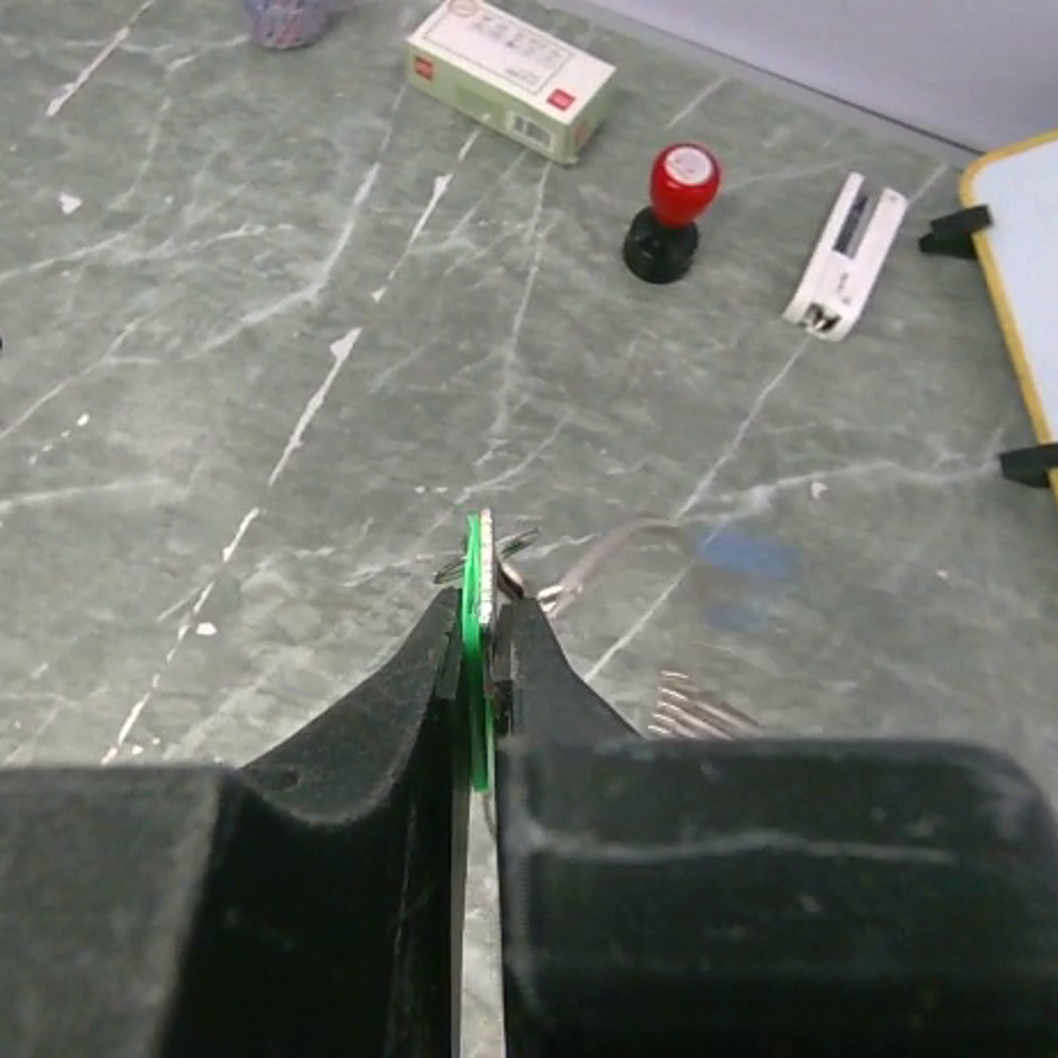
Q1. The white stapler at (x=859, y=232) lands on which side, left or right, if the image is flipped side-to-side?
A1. Left.

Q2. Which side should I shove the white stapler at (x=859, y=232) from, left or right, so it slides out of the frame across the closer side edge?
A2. Left.

